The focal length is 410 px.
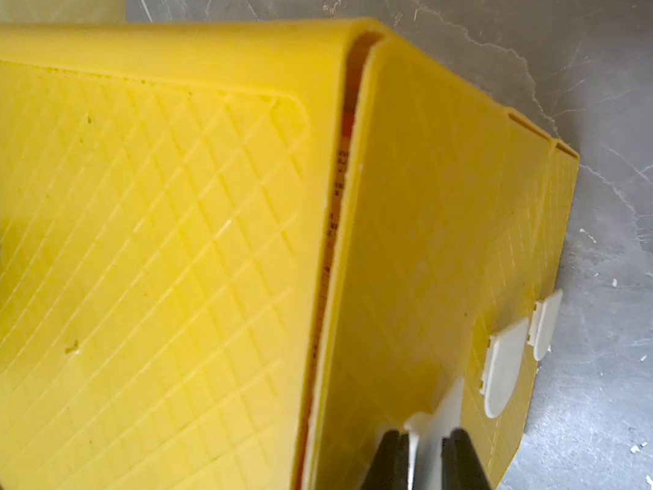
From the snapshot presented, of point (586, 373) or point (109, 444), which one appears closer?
point (109, 444)

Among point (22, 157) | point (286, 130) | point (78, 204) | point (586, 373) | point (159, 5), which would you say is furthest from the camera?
point (159, 5)

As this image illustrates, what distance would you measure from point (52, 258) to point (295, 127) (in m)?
0.12

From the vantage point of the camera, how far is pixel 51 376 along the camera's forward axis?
0.17 m

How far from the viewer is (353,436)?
0.09 meters

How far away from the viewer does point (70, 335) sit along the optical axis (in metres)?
0.16

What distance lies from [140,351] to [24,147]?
9.1 cm

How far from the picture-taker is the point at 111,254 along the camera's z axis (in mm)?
135

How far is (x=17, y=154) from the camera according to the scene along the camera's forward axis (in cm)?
17.6

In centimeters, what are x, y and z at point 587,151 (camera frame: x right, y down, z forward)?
(16.3, -5.4, 22.6)

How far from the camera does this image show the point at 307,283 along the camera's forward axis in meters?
0.08

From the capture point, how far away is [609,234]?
223mm

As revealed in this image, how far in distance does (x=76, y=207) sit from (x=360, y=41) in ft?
0.38

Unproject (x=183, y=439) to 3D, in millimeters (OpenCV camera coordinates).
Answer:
(-36, 47, 123)

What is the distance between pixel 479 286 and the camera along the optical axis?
0.435ft

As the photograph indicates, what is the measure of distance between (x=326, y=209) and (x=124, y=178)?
0.236 feet

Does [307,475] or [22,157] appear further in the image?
[22,157]

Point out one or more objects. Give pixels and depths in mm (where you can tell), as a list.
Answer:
- handle (427, 484): 96 mm
- drawer (429, 203)
